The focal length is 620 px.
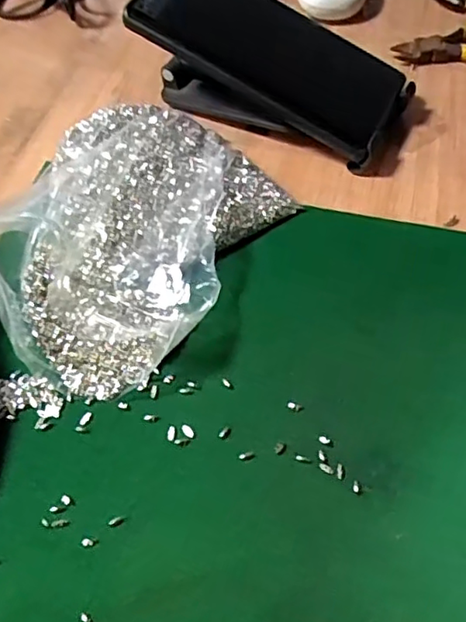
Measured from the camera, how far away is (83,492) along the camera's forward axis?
0.277 meters

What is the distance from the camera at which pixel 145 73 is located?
444 millimetres

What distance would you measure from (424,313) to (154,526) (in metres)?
0.171

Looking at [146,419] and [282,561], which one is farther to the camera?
[146,419]

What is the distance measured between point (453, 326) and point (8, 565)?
0.776 feet

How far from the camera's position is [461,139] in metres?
0.385

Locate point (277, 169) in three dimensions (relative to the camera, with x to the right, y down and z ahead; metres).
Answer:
(0.028, -0.089, 0.387)

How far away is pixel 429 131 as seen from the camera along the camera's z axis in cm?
39.0

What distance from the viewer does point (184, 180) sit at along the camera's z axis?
0.342 meters

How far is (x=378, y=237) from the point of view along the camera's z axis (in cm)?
34.7

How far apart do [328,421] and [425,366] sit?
0.188 feet

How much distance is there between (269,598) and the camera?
249 mm

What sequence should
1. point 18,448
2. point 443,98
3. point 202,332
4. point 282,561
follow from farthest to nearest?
point 443,98 → point 202,332 → point 18,448 → point 282,561

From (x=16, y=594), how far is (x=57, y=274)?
156 mm

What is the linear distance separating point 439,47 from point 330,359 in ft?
0.811

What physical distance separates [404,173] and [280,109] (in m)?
0.084

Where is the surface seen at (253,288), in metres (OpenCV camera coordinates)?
(0.011, -0.012, 0.333)

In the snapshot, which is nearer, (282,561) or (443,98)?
(282,561)

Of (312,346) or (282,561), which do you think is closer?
(282,561)

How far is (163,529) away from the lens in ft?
0.873

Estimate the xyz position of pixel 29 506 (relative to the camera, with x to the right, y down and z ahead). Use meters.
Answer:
(-0.091, 0.087, 0.274)

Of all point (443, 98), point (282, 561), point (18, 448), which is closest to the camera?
point (282, 561)

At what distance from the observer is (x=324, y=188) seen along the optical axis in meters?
0.374
